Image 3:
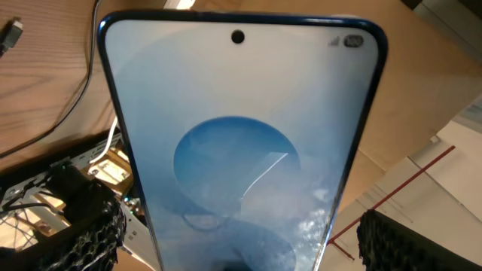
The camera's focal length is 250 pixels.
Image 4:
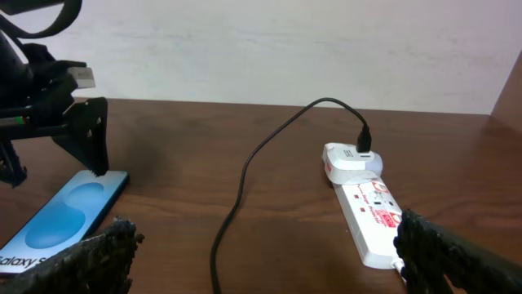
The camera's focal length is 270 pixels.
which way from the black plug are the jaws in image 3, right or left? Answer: right
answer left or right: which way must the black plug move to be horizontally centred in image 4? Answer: left
